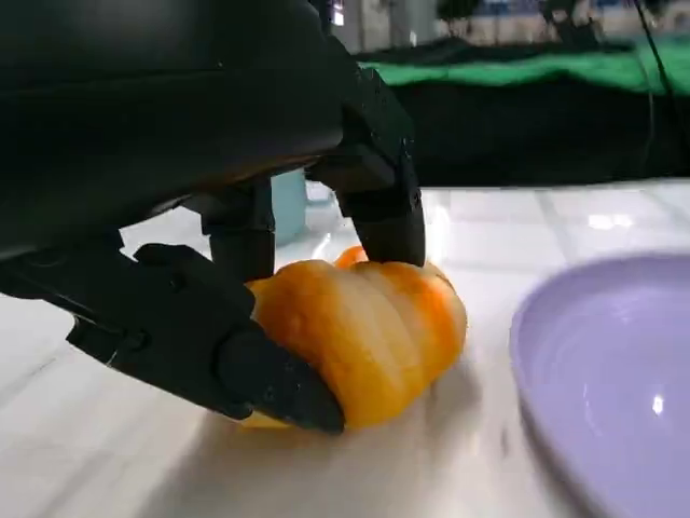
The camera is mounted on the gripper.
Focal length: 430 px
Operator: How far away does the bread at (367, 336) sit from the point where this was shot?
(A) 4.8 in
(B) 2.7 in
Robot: (A)
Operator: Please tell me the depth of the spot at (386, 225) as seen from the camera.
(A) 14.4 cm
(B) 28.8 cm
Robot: (A)
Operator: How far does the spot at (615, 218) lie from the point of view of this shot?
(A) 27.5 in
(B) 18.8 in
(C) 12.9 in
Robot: (C)
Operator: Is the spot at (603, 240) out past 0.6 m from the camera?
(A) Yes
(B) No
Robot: (B)
